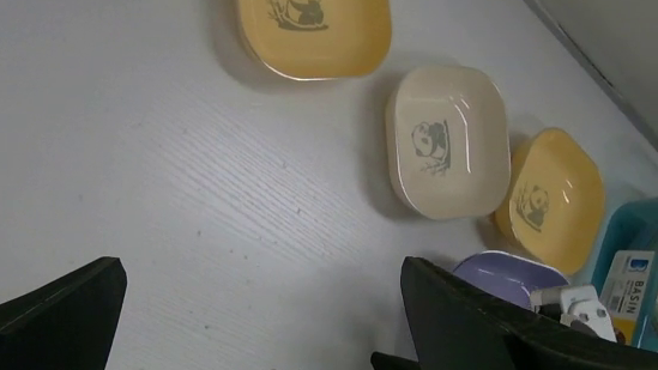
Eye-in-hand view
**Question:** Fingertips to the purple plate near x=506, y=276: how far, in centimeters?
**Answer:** It's 42.6cm.

